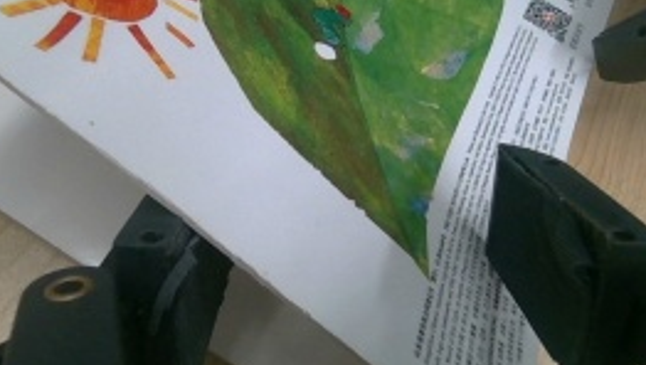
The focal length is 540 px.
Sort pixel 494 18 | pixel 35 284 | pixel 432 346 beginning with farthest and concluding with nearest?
1. pixel 494 18
2. pixel 432 346
3. pixel 35 284

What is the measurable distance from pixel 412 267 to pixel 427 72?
0.05 meters

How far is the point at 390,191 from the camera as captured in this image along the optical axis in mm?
114

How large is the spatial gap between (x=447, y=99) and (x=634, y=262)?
0.07m

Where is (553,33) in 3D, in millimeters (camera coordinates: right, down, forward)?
(69, -45, 161)

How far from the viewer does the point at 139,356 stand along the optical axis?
70mm

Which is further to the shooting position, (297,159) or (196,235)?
(297,159)

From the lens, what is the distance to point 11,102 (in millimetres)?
134

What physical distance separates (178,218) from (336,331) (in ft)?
0.10

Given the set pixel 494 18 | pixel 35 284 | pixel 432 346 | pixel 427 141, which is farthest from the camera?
pixel 494 18

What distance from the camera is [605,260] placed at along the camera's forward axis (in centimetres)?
6.6

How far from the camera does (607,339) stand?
0.07m

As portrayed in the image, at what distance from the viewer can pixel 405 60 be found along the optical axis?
13.5 cm

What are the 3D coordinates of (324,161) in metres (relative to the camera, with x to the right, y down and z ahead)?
(0.000, -0.004, 0.109)

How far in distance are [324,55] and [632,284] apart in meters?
0.08

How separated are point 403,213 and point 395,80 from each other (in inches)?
1.43

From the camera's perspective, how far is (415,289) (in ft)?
0.34

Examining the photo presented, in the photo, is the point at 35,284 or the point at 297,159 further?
the point at 297,159

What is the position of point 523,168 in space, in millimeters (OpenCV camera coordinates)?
(32, -2, 86)

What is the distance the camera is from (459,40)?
145mm

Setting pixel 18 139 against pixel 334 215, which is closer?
pixel 334 215

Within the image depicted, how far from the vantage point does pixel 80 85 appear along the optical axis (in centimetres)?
9.1

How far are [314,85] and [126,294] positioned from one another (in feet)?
0.21
